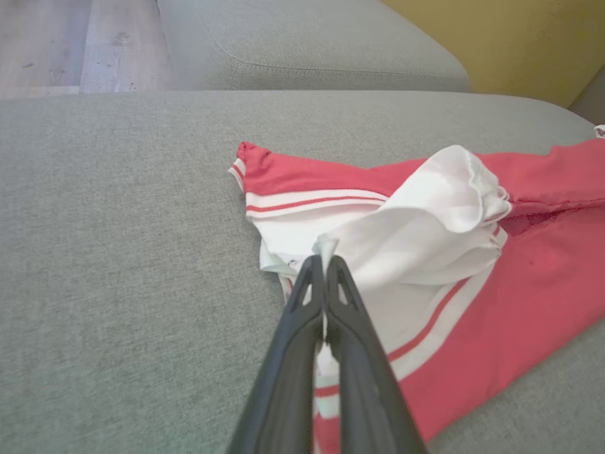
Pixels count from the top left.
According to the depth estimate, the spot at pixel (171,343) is 13.4 cm from the camera.
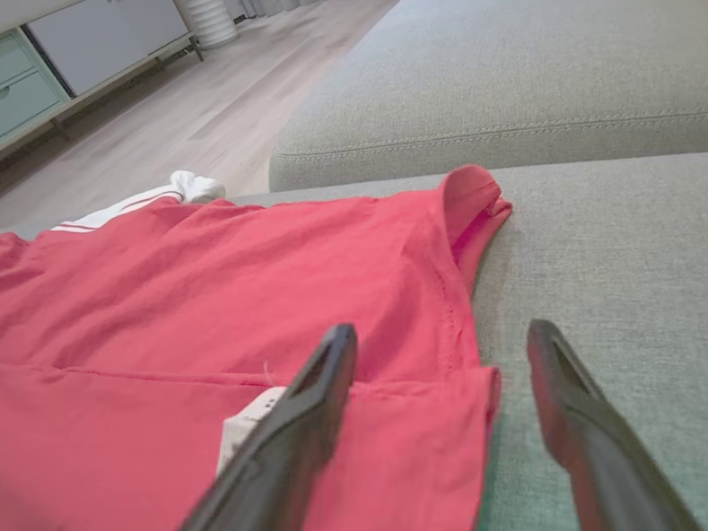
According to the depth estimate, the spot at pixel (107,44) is 237.0 cm from the camera.
